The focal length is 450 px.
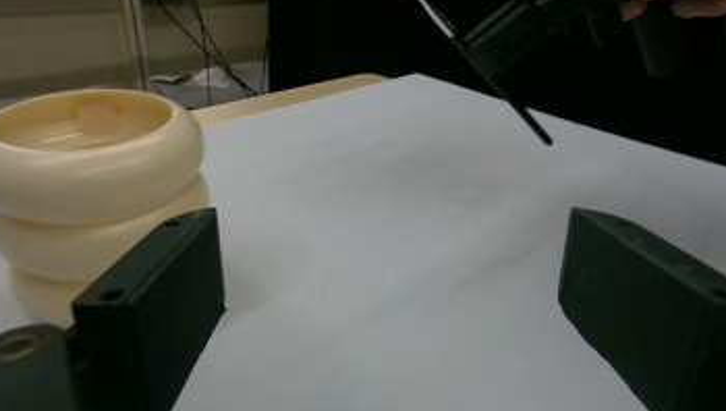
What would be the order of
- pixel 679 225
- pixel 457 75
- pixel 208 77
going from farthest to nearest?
1. pixel 208 77
2. pixel 457 75
3. pixel 679 225

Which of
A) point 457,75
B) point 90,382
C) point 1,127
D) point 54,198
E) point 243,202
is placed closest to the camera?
point 90,382

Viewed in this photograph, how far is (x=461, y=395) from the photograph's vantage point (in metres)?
0.216

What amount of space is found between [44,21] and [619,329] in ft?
5.505

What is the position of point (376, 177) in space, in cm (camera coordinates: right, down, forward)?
(1.2, -2.5, 40.0)

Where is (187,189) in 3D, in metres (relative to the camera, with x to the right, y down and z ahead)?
(-0.088, -0.008, 0.223)

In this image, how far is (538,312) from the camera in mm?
271

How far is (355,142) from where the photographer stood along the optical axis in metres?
0.460

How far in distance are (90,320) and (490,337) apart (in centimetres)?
22.4

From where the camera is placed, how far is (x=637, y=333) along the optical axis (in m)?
0.080

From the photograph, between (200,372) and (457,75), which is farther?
(457,75)

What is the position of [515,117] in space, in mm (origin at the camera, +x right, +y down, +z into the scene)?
(190, -110, 561)

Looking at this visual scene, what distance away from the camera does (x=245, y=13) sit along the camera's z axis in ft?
5.619

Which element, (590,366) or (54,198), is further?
(590,366)

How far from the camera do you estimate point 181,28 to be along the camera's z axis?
157.6cm

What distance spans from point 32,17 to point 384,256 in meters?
1.507

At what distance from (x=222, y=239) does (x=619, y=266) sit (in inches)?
10.23

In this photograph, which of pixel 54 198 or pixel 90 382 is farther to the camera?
pixel 54 198

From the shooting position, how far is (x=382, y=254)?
305mm

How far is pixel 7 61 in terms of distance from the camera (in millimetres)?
1295

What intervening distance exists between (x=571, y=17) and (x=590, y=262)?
0.694 feet

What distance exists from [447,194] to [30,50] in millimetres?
1491

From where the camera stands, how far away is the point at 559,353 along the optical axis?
24.5cm
